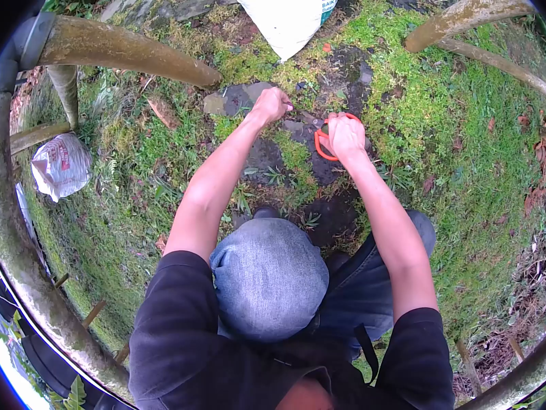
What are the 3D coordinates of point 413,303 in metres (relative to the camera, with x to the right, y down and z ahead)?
(0.204, 0.144, 0.231)

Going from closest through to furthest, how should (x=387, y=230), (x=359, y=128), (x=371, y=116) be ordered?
(x=387, y=230) < (x=359, y=128) < (x=371, y=116)

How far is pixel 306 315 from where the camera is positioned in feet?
0.644

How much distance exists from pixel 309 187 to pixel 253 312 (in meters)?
0.443

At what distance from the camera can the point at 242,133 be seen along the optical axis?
38.7 centimetres

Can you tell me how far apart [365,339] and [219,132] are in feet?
2.049

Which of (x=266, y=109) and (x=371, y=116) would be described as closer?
(x=266, y=109)

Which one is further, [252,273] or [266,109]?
[266,109]

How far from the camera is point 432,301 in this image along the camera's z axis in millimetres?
219

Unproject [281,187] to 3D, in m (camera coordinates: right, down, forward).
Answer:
(0.023, -0.049, 0.594)

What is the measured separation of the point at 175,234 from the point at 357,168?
1.104 feet

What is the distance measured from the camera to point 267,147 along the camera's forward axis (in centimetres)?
55.9

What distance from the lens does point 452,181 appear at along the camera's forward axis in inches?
19.74

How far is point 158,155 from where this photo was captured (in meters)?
0.681

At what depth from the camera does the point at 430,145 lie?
48.4cm

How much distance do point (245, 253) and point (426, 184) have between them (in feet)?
2.016

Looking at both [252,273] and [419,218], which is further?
[419,218]

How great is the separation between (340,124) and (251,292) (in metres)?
0.370

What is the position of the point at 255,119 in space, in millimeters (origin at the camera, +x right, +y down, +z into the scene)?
(-38, -176, 411)

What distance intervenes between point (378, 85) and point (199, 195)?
51.6cm

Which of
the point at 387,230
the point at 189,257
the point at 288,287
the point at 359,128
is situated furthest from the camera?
the point at 359,128

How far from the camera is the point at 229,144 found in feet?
1.224

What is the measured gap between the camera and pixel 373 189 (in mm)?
349
